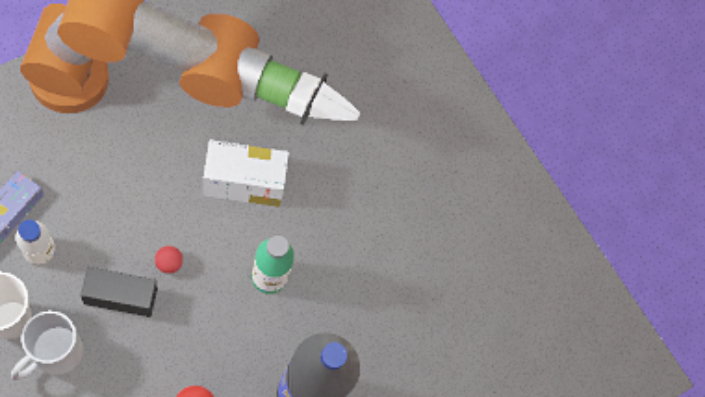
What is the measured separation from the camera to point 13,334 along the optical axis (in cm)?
134.0

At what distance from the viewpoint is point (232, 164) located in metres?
1.438

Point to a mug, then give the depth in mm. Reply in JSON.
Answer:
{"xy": [49, 344], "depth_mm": 1374}

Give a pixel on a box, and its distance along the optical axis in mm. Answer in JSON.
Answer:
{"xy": [119, 292], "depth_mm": 1366}

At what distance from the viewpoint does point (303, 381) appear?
1.173 metres

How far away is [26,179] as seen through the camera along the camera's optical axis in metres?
1.425

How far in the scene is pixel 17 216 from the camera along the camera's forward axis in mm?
1412

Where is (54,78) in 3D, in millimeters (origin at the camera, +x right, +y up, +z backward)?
(-446, 179, -1418)

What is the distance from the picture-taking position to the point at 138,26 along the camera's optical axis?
1.303 metres

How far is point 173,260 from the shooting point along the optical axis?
1.411 meters

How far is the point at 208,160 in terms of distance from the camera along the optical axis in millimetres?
1434
